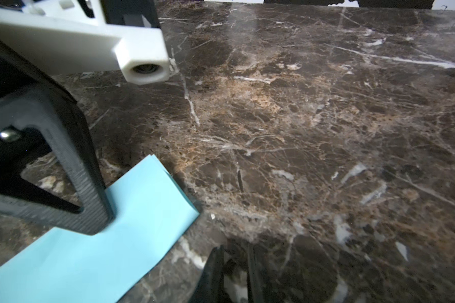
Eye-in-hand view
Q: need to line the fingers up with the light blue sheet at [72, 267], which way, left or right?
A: The light blue sheet at [72, 267]? left.
